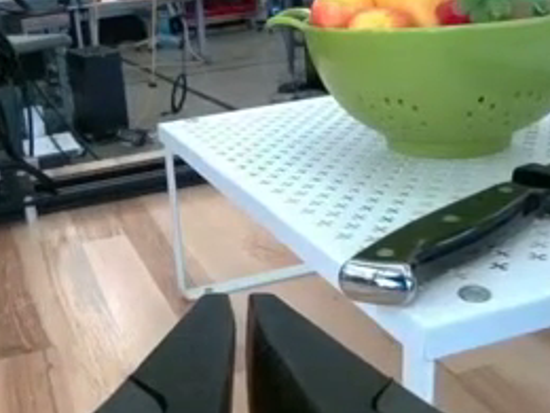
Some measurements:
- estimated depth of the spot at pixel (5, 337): 48.5 centimetres.
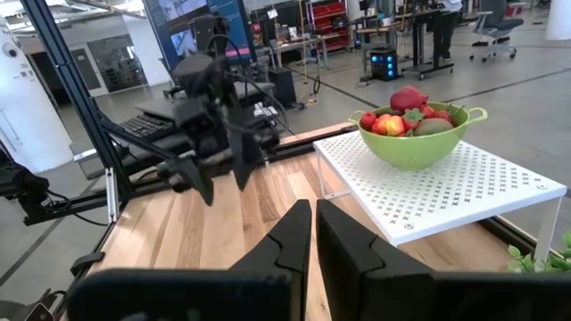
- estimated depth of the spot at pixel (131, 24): 433.5 centimetres.
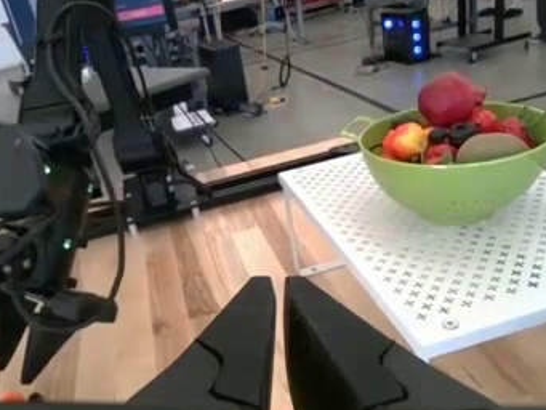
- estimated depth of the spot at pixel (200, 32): 456.3 centimetres.
